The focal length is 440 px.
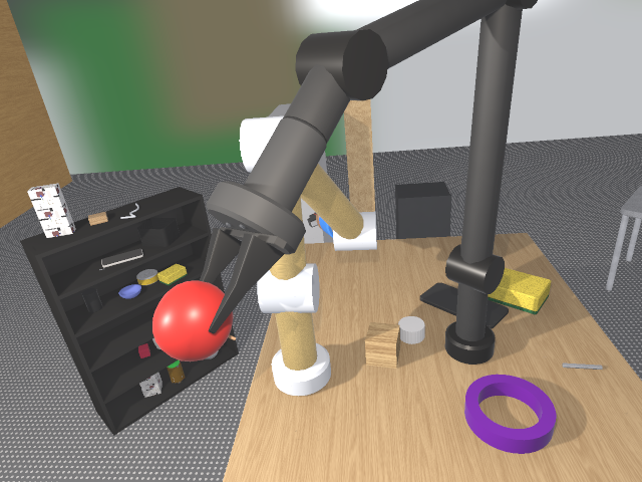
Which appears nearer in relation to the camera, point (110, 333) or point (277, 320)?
point (277, 320)

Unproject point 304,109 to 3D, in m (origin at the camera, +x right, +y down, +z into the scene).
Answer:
(-0.013, -0.106, 0.356)

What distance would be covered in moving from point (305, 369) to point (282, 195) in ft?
1.220

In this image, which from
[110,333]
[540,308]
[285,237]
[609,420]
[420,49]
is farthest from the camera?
[110,333]

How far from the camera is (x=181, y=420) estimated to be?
181.5cm

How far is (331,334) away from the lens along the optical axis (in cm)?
76.2

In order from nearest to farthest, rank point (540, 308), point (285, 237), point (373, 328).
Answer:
point (285, 237)
point (373, 328)
point (540, 308)

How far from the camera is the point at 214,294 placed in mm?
329

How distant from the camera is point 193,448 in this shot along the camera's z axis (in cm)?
168.6

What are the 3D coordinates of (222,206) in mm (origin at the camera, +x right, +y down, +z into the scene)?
(-73, -25, 324)

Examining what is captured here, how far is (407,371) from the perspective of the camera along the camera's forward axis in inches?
26.32

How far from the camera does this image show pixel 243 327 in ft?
7.662

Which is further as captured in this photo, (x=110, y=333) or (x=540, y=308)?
(x=110, y=333)

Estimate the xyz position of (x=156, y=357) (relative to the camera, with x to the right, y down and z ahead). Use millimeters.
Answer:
(-712, 508, 1909)

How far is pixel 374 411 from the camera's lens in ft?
1.990

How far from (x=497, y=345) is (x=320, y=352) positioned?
0.282 meters

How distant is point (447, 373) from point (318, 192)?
331 millimetres

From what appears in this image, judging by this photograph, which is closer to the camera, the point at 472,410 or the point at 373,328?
the point at 472,410

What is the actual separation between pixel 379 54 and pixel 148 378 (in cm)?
187.0

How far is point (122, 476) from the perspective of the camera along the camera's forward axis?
1.606 m

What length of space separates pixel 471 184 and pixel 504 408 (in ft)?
0.994

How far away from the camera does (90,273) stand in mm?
1614

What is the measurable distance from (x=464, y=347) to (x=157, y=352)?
162.2cm
